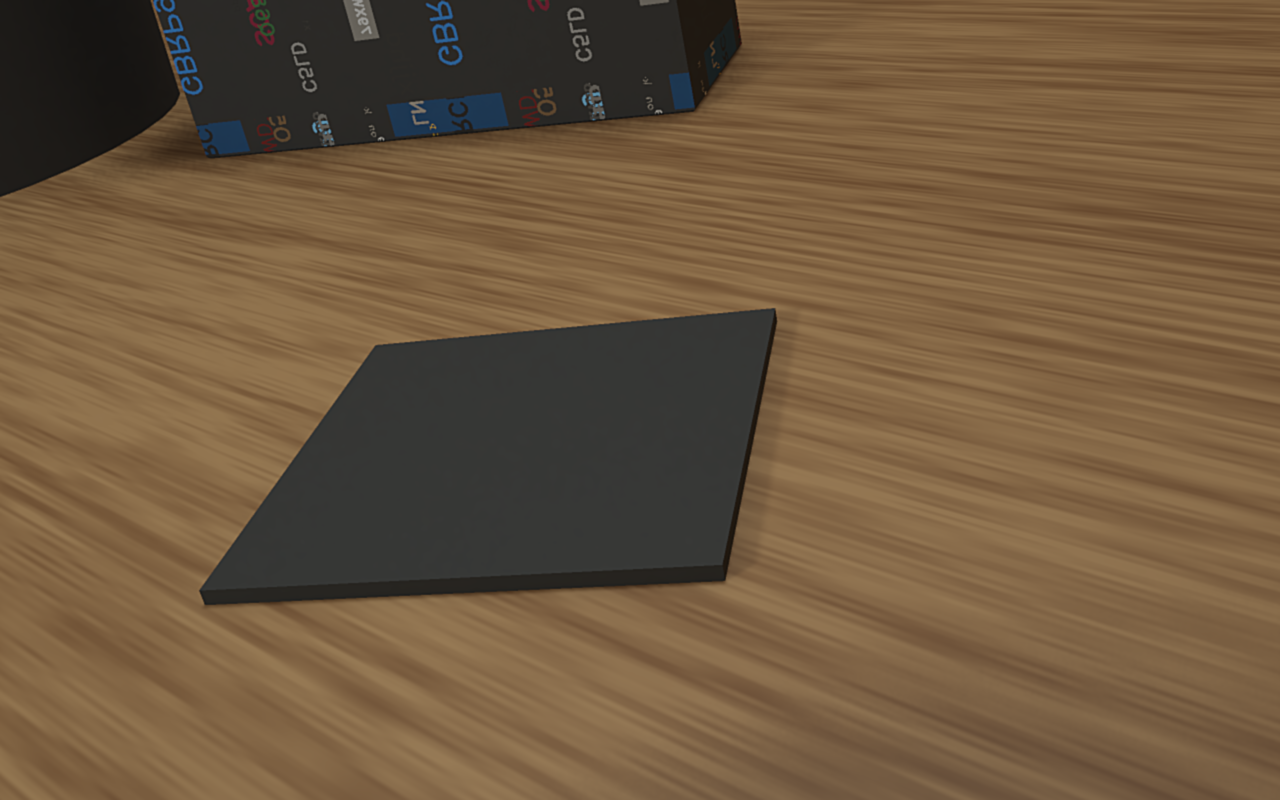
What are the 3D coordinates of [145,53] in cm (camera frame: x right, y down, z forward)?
(-18.2, -12.7, 52.0)

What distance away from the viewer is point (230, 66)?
44.4 centimetres

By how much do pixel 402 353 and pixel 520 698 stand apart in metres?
0.117

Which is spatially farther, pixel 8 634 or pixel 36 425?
pixel 36 425

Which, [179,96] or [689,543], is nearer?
[689,543]

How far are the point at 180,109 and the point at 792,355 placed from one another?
1.152 ft

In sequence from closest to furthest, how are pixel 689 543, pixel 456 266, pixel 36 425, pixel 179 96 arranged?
pixel 689 543, pixel 36 425, pixel 456 266, pixel 179 96

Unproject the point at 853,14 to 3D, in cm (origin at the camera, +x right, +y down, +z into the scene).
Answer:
(7.2, -12.9, 47.4)

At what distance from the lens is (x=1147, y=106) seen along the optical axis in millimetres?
347

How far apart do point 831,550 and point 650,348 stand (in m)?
0.076

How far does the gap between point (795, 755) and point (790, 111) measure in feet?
0.838

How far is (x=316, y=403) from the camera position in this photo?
28.6cm

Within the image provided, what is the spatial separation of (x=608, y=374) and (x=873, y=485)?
64 millimetres

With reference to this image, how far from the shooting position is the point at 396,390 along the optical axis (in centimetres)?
27.8

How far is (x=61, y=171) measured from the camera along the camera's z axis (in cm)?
48.4

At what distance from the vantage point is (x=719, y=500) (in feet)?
0.725

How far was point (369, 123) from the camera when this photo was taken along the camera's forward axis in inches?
17.37

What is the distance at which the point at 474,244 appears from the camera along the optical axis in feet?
1.146

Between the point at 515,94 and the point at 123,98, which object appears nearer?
the point at 515,94

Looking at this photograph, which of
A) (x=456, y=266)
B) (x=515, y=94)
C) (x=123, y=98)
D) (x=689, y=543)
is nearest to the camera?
(x=689, y=543)

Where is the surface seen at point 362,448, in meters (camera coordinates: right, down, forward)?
(-0.051, 0.009, 0.259)

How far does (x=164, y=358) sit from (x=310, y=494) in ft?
0.308

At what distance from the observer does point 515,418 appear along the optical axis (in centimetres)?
25.8
